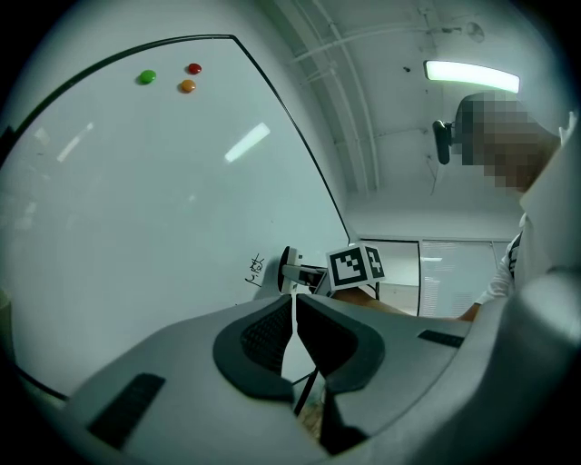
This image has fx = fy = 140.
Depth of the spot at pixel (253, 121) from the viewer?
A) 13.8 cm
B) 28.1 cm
B) 28.1 cm

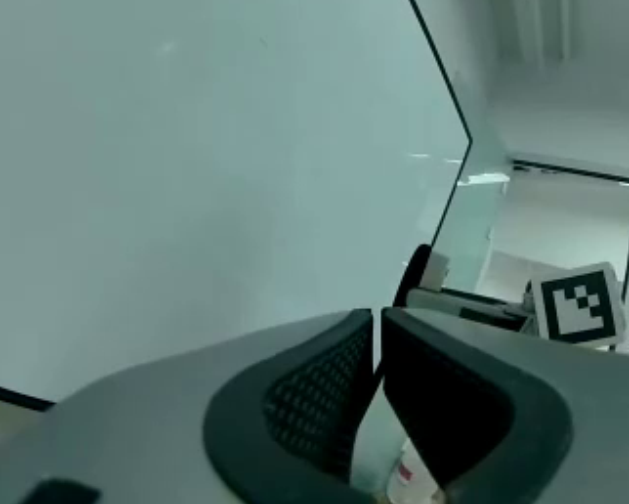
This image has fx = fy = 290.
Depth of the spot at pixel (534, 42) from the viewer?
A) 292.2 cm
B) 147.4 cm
B) 147.4 cm

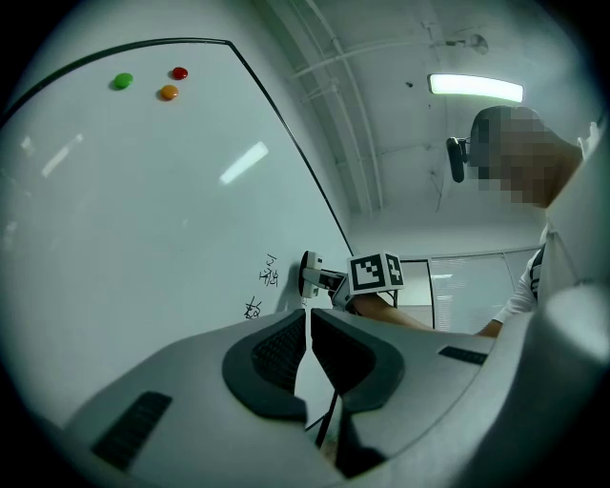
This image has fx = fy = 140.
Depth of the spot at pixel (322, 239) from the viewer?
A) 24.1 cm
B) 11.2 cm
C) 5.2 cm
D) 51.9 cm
D) 51.9 cm

